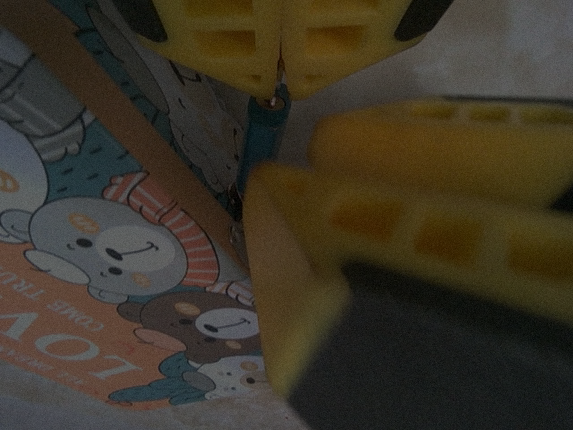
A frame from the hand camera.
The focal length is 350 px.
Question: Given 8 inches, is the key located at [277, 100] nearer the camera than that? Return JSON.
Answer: {"answer": true}

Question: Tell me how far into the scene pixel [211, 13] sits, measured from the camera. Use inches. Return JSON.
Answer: {"answer_in": 2.3}

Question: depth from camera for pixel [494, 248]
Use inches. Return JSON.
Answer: {"answer_in": 1.5}

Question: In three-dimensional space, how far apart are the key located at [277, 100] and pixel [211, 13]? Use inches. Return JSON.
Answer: {"answer_in": 1.4}

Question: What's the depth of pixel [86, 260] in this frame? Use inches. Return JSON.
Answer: {"answer_in": 3.8}

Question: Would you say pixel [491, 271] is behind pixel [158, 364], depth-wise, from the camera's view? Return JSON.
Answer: {"answer": false}

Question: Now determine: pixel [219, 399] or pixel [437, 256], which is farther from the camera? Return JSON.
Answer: {"answer": "pixel [219, 399]"}

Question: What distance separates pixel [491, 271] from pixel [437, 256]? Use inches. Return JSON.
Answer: {"answer_in": 0.2}

